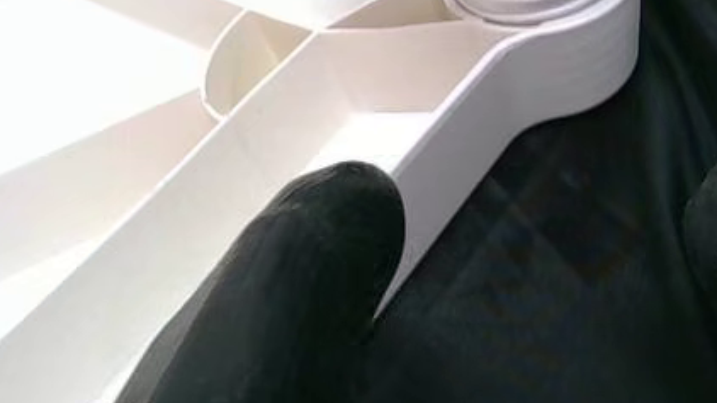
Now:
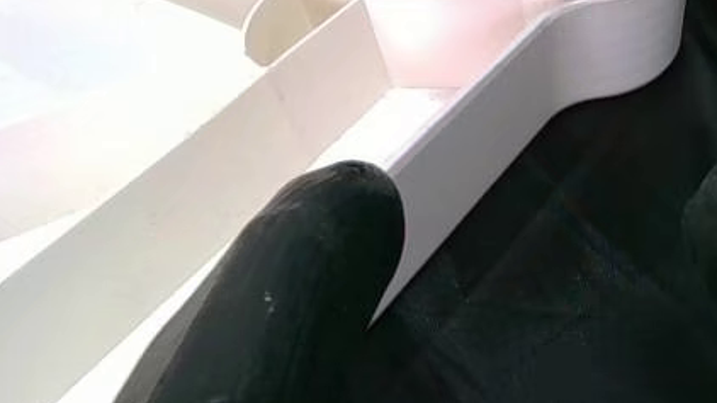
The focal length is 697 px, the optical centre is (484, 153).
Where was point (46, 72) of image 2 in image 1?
[24, 97]
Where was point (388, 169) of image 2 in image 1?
hidden
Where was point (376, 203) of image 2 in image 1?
on the gripper
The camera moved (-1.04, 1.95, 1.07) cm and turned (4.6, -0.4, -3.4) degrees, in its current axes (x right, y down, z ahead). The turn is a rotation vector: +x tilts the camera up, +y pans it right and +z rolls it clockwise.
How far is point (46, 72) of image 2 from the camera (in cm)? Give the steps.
Match in image 1: (24, 97)
Lens distortion: small
Corrected for the turn = (24, 97) rotated by (-4.6, 0.4, 3.4) degrees = (36, 126)
Shift in y = 126 - 72 = 54 px
Pixels from centre = 126 - 153 = -27 px
Depth = (focal length * move down - pixels from centre * move ahead) / shift = (697 * 1.95 - (-27) * 1.07) / 54 = (1359.15 - (-28.89)) / 54 = 1388.04 / 54 = 25.7 cm
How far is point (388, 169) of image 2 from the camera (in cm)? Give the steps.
Match in image 1: hidden, so can't triangulate
Estimated depth: about 13.7 cm
